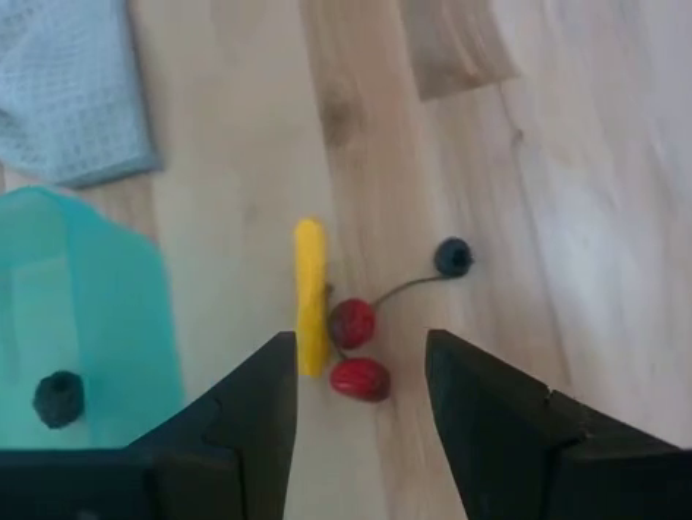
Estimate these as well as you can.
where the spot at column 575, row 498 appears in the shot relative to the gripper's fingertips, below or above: below
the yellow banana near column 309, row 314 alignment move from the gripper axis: 0.014 m to the left, then 0.031 m down
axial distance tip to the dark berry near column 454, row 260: 0.079 m
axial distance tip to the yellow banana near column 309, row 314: 0.080 m
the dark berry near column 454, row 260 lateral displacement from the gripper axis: 0.043 m to the right
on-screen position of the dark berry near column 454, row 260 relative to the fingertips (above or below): above
